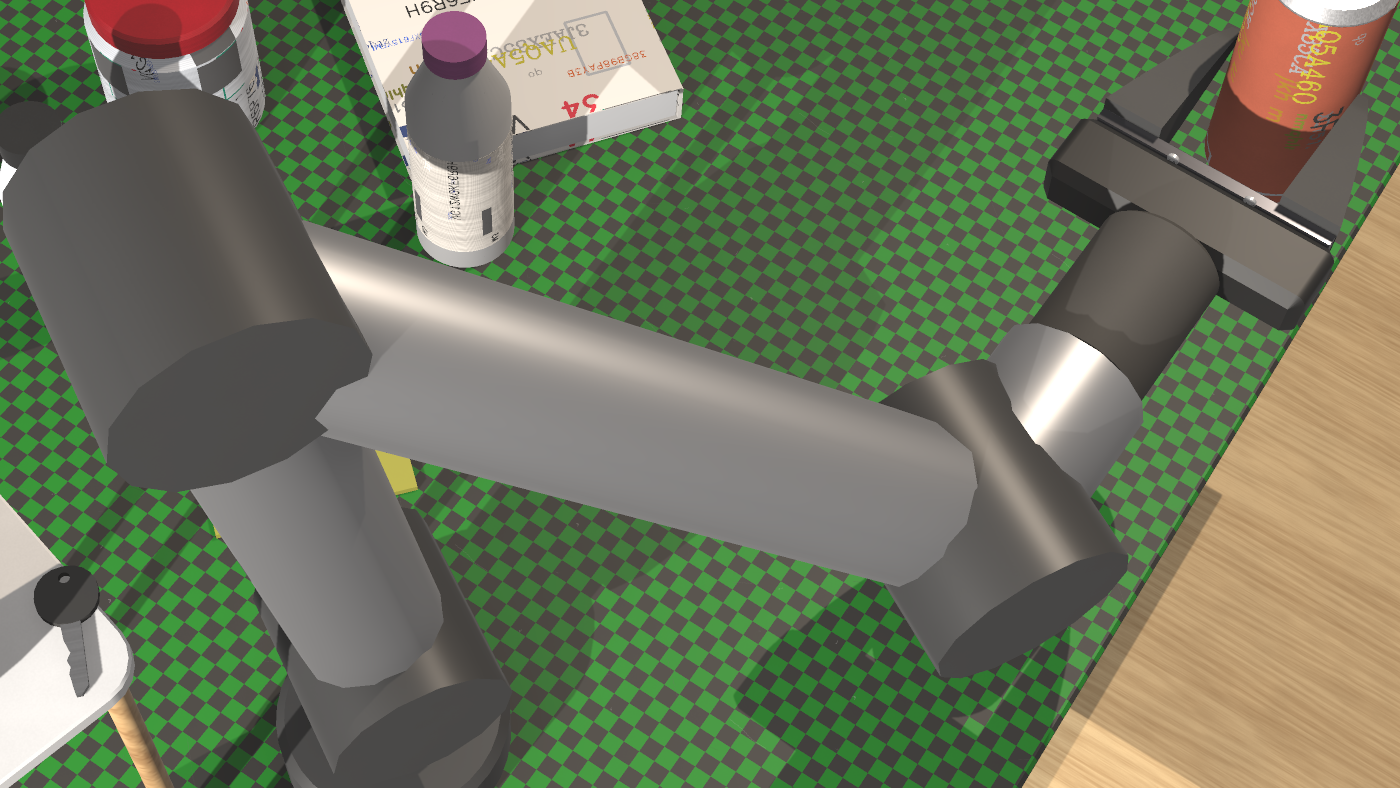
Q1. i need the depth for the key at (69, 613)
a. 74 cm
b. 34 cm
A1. a. 74 cm

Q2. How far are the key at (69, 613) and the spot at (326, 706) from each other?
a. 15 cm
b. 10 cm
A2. a. 15 cm

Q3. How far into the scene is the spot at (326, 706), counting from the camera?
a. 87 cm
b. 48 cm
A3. a. 87 cm

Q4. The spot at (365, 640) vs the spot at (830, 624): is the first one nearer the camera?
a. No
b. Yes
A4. b. Yes

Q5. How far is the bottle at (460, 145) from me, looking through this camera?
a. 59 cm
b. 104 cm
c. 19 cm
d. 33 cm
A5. b. 104 cm

